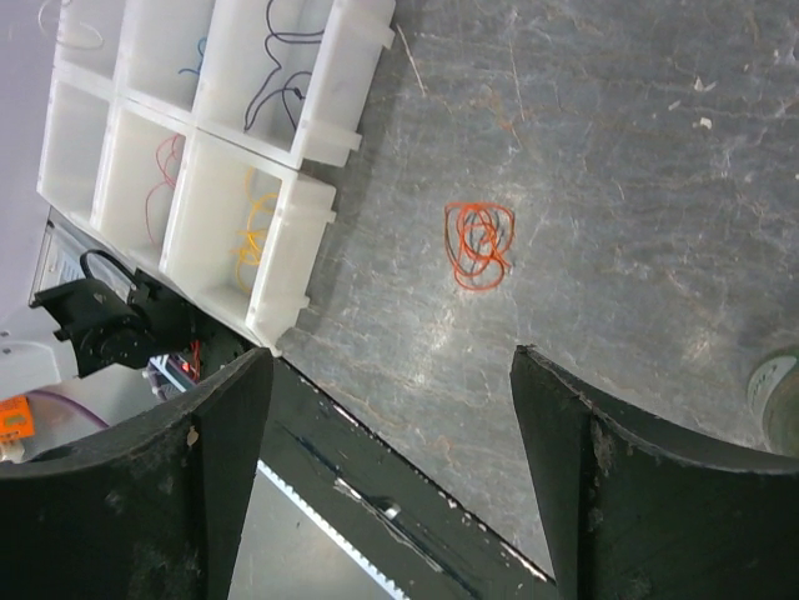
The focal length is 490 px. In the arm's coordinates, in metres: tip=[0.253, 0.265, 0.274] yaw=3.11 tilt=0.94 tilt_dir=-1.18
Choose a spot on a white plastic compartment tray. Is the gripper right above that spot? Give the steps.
White plastic compartment tray: at (331, 71)
Where the gripper would land: (553, 306)
Offset right in the image ≈ -0.153 m
Offset up in the image ≈ 0.181 m
Image right, in the arm's axes = (cos(yaw), sin(yaw)) = (cos(3.11), sin(3.11)) = (-1.000, 0.032)
Image up, in the arm's axes = (-sin(yaw), cos(yaw)) = (-0.032, -1.000)
Move = offset right × image right + offset up × image up = -0.153 × (-1.000, 0.032) + 0.181 × (-0.032, -1.000) = (0.147, -0.186) m
Goal = tip + move = (0.253, 0.265) + (0.147, -0.186) = (0.400, 0.079) m
Distance to move = √(0.147² + (-0.186)²) = 0.237 m
Lined up (within 0.02 m)? 0.237 ≥ 0.02, so no
